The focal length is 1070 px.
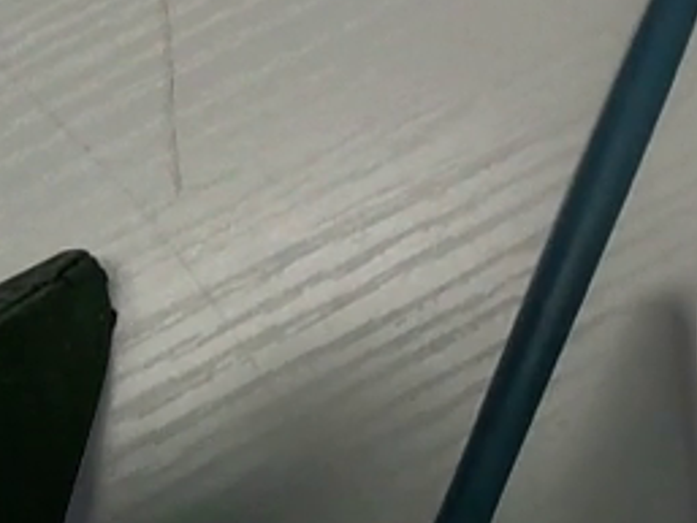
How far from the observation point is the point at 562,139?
0.526 feet

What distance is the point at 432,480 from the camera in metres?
0.153

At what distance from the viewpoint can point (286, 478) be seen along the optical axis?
152mm

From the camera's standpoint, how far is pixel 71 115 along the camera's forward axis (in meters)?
0.158

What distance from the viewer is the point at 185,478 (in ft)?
0.498

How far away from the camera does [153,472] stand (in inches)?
5.97

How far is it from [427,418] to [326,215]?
33mm

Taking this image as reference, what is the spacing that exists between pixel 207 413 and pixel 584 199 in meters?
0.062

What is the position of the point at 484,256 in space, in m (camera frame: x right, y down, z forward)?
(0.020, -0.001, 0.157)

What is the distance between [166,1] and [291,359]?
57 mm

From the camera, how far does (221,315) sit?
15.5 centimetres

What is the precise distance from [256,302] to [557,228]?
0.045m

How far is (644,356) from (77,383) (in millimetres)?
80

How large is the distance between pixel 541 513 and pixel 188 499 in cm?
4.9

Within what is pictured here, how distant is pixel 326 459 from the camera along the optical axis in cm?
15.3

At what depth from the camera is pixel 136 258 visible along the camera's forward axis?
0.155 metres

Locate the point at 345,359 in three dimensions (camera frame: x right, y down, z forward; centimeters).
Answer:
(0.0, 1.4, 15.5)

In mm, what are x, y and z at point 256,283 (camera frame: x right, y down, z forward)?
(-13, 3, 156)
